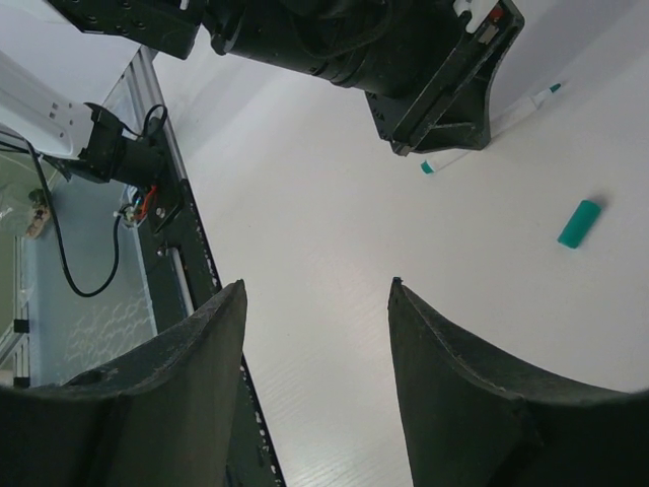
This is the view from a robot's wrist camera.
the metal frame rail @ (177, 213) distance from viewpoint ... 582 millimeters
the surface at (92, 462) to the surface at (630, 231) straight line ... 300 millimeters
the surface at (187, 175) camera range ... 598 millimeters
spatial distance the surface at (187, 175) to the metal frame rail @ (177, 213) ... 57 millimeters
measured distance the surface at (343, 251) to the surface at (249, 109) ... 249 millimeters
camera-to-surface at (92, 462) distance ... 55 millimeters
